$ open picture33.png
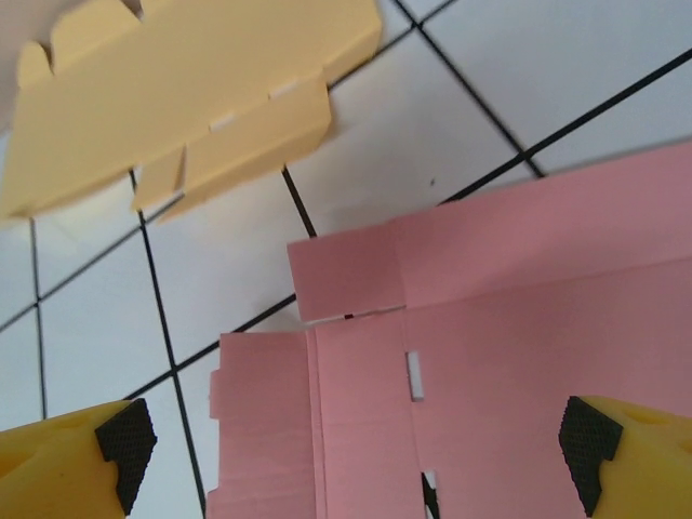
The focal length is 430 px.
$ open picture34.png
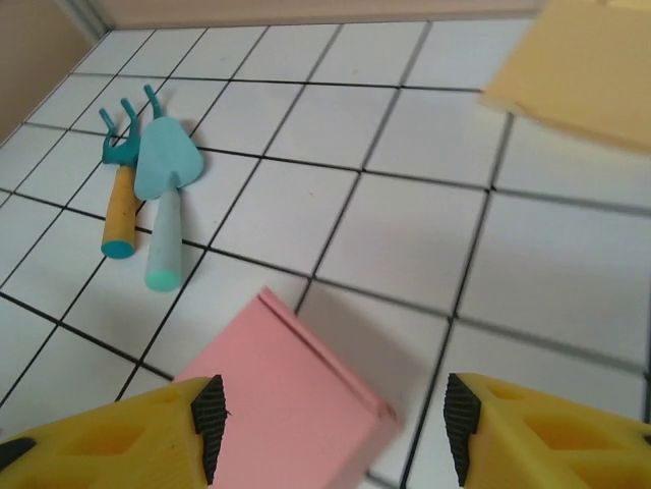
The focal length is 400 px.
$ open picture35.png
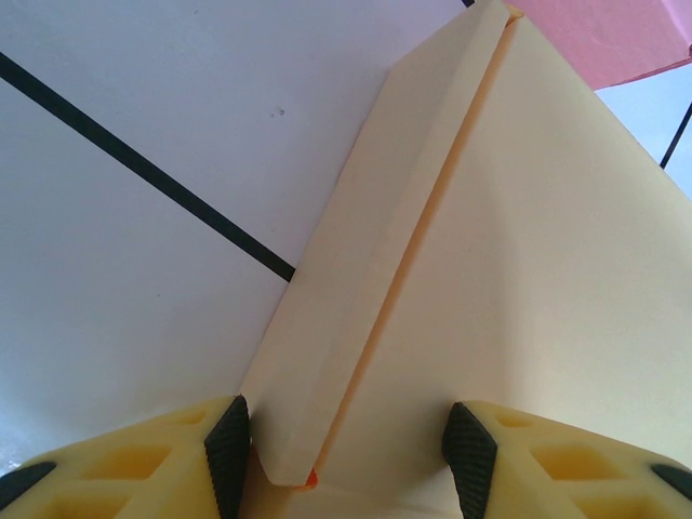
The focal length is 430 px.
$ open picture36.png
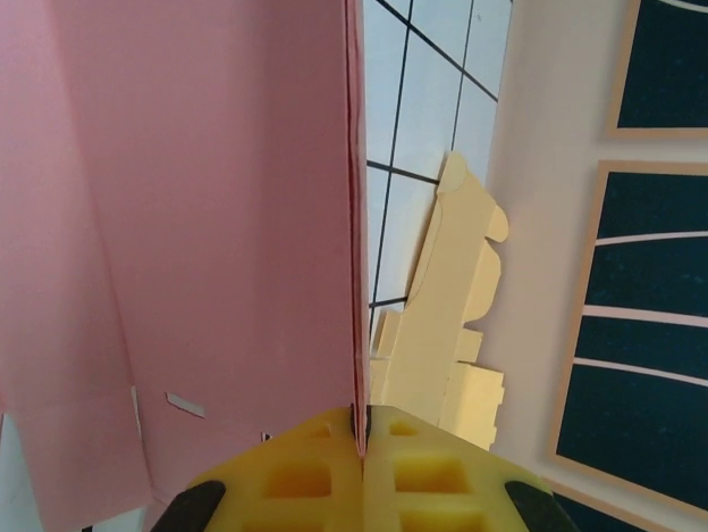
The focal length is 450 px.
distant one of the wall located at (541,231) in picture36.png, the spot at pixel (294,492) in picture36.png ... wall located at (541,231) in picture36.png
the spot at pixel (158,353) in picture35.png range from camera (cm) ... 10
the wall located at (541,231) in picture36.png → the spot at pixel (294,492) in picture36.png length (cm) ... 48
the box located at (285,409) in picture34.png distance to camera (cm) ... 21
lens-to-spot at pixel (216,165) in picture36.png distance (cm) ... 15
